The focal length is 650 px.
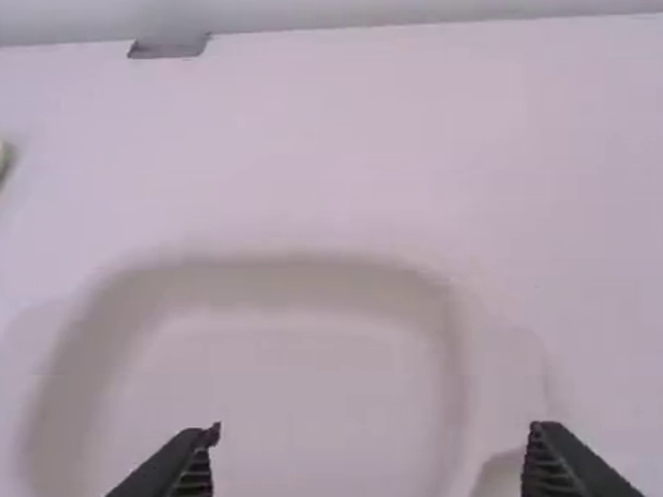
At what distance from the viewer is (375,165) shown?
1.335ft

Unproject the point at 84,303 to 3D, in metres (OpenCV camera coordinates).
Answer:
(-0.116, 0.026, 0.311)

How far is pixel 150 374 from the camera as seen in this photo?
12.77 inches

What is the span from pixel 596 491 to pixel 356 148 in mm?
361

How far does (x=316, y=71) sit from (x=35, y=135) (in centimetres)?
21.1

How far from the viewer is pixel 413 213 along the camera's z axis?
1.230 feet

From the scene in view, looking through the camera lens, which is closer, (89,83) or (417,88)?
(417,88)

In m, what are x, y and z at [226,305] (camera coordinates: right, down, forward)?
(-0.054, 0.029, 0.337)

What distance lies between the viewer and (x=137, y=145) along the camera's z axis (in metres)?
0.453

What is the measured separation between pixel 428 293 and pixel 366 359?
0.147 feet

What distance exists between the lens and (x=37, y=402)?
280 millimetres

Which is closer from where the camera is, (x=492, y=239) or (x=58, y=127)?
(x=492, y=239)

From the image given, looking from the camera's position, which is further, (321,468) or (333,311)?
(333,311)

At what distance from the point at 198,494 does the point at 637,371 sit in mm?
256

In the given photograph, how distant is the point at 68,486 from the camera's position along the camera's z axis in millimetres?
280

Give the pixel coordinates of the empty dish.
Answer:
(260, 392)

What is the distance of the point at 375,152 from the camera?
16.35 inches

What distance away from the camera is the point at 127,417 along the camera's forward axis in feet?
1.018
